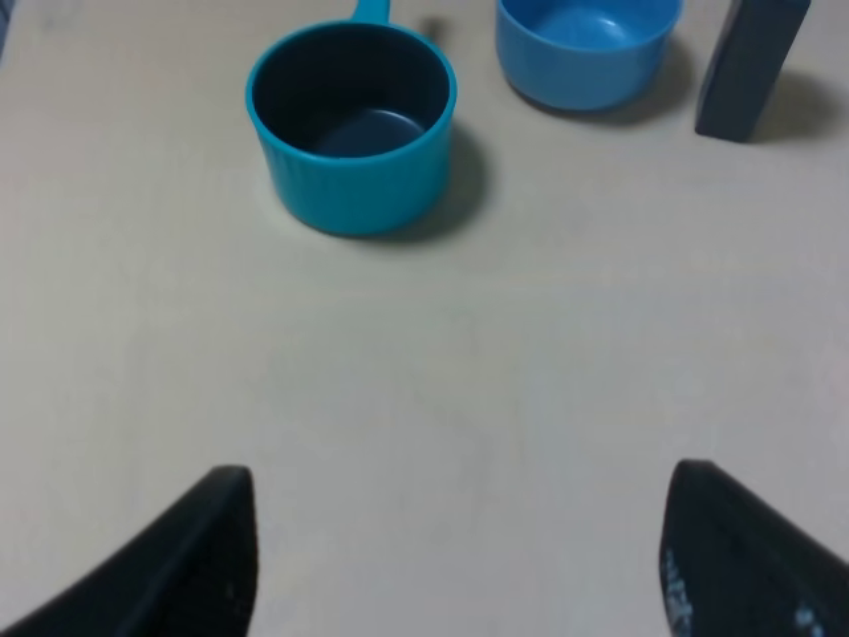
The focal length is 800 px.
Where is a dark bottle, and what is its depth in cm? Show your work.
Pixel: (752, 64)
Opposite edges: (714, 49), (777, 77)
Span in pixels = sqrt((777 - 714)^2 + (77 - 49)^2) = 69 px
True span ≈ 3.7 cm
Depth = focal length * true span / span in pixels = 800 * 3.7 / 69 = 42.9 cm
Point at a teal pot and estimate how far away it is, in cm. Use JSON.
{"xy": [353, 126], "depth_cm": 49.1}
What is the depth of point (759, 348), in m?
0.410
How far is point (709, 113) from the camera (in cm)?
47.3
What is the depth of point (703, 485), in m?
0.110
